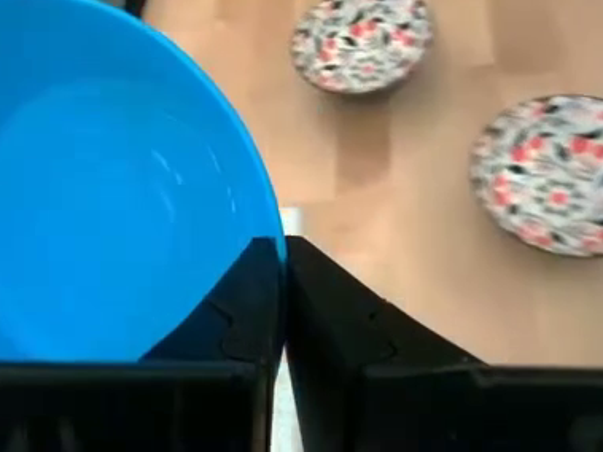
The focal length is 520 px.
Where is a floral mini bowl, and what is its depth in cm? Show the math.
Pixel: (575, 159)
Edge pixels: (578, 96), (578, 255)
Size in pixels = 255 - 96 = 159 px
True size: about 11.4 cm
Depth = focal length * true size / size in pixels = 520 * 11.4 / 159 = 37.3 cm
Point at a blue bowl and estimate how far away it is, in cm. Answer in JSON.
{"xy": [34, 198], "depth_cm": 15.0}
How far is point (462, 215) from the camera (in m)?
0.409
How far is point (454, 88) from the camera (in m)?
0.461
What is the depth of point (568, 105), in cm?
36.8
